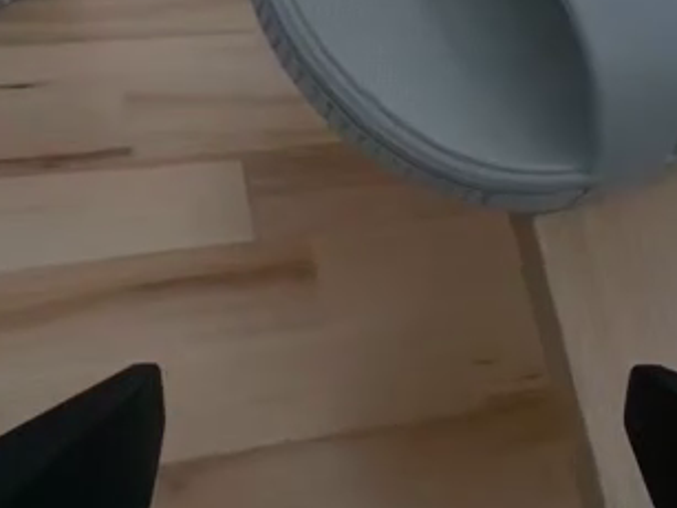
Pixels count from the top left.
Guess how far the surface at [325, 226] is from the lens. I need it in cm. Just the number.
34.4
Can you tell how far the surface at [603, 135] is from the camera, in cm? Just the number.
15.9
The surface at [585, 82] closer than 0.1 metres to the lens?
no
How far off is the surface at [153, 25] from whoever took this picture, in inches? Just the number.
14.3
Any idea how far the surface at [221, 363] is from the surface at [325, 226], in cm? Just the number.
8.2
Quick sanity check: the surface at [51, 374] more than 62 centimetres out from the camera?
no
